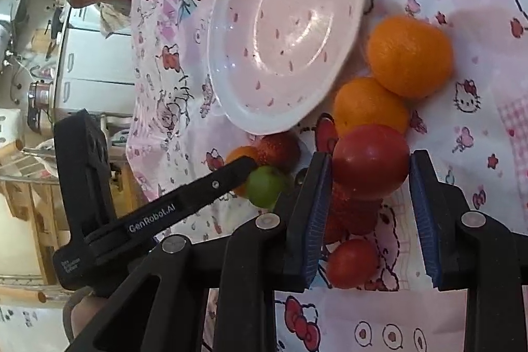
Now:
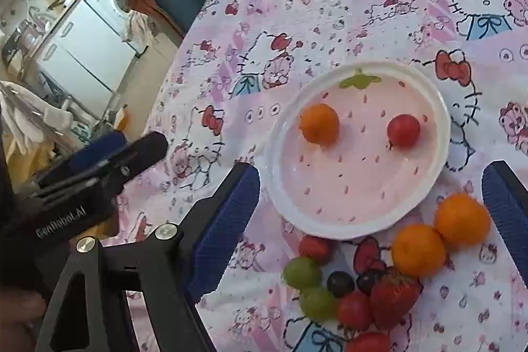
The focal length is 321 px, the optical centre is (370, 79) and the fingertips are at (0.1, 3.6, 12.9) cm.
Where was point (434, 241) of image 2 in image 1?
[376, 96]
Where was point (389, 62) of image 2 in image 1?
out of view
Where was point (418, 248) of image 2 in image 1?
[354, 112]
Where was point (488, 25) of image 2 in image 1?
out of view
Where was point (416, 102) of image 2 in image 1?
out of view
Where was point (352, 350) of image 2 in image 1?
[331, 269]
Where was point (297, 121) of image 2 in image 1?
[230, 15]
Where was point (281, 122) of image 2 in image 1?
[215, 24]
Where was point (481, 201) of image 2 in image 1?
[432, 23]
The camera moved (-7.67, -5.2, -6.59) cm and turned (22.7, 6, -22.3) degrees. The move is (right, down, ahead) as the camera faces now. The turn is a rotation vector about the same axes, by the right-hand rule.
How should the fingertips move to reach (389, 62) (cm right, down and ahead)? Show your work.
In image 1: out of view, so can't triangulate
Depth ~ 34.9 cm
Right of the camera = (x - centre x) * depth / focal length = (389 - 370) * 34.9 / 321 = 2.1 cm
Down from the camera = (y - centre y) * depth / focal length = (62 - 79) * 34.9 / 321 = -1.8 cm
From the fingertips = (right, down, depth) - fingertips = (2.1, -1.8, 34.9) - (0.1, 3.6, 12.9) = (2.0, -5.4, 22.0) cm
Between the fingers? no
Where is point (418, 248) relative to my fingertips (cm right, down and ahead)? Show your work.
In image 1: (354, 112)
Lens distortion: significant, but it mostly cancels in the depth
Corrected for the turn = (354, 112) rotated by (-22.7, -6, 22.3) degrees = (276, 234)
Shift in x = 276 - 418 = -142 px
Pixels from centre = 276 - 370 = -94 px
Depth = (focal length * move right - pixels from centre * move ahead) / shift = (321 * (-7.67) - (-94) * (-6.59)) / (-142) = (-2462.07 - 619.46) / (-142) = -3081.53 / (-142) = 21.7 cm
Right of the camera ~ 3.6 cm
Down from the camera ~ 12.8 cm
From the fingertips = (right, down, depth) - fingertips = (3.6, 12.8, 21.7) - (0.1, 3.6, 12.9) = (3.5, 9.2, 8.8) cm
Between the fingers? no
